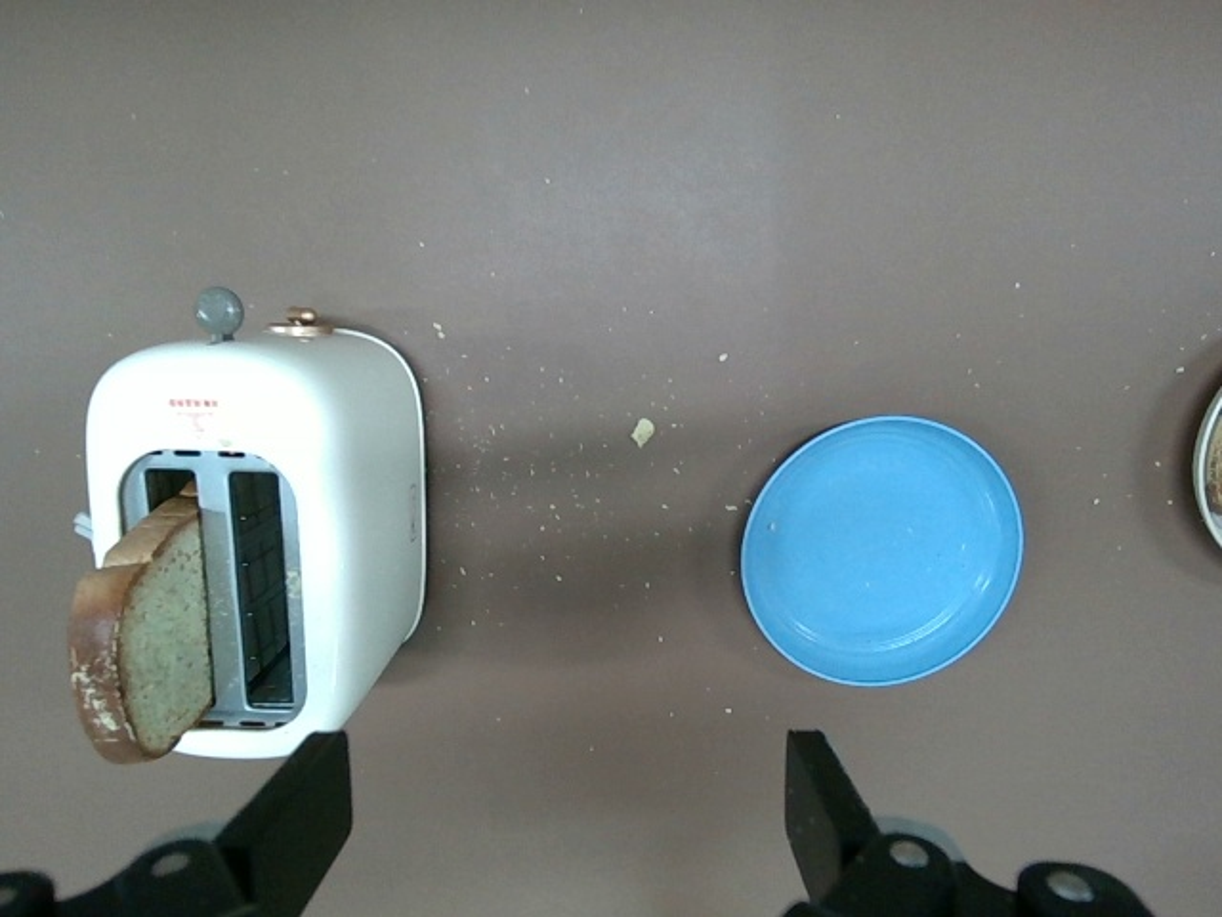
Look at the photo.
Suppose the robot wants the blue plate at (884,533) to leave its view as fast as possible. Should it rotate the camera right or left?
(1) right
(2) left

2

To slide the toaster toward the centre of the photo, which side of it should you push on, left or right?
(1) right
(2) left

2

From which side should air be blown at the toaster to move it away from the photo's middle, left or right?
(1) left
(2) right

2

